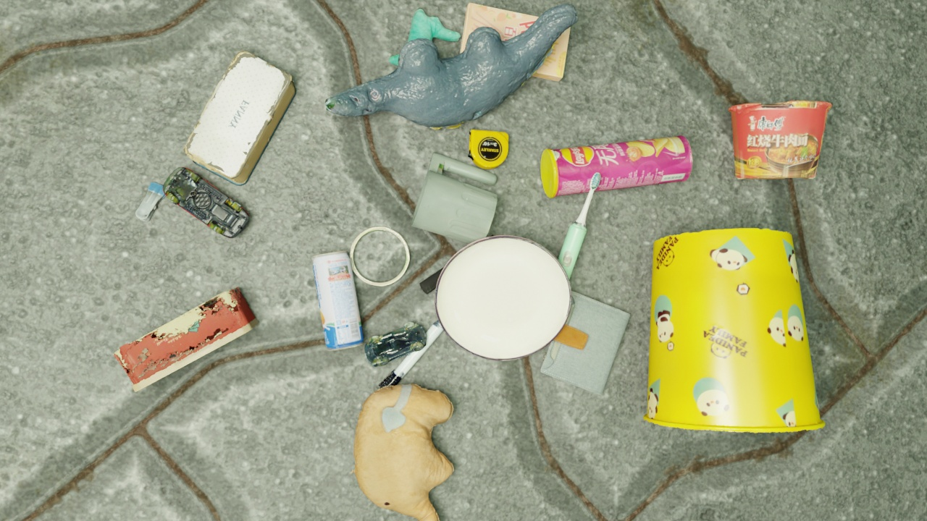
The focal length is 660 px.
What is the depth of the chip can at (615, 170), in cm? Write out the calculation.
Edges: (541, 173), (692, 159)
Real span across the view ≈ 22.3 cm
Span in the image = √((692 − 541)² + (173 − 159)²) = 152 px
Distance from the camera = focal length × real span / span in the image = 660 × 22.3 / 152 = 96.8 cm
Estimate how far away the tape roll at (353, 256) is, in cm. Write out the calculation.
Edges: (349, 256), (410, 256)
Real span across the view ≈ 8.9 cm
Span in the image = 410 − 349 = 61 px
Distance from the camera = focal length × real span / span in the image = 660 × 8.9 / 61 = 96.3 cm
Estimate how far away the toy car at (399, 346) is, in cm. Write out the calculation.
Edges: (365, 355), (426, 331)
Real span across the view ≈ 9.2 cm
Span in the image = √((426 − 365)² + (355 − 331)²) = 66 px
Distance from the camera = focal length × real span / span in the image = 660 × 9.2 / 66 = 92.0 cm
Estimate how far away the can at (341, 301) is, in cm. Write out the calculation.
Edges: (329, 252), (344, 348)
Real span across the view ≈ 13.6 cm
Span in the image = √((344 − 329)² + (348 − 252)²) = 97 px
Distance from the camera = focal length × real span / span in the image = 660 × 13.6 / 97 = 92.5 cm
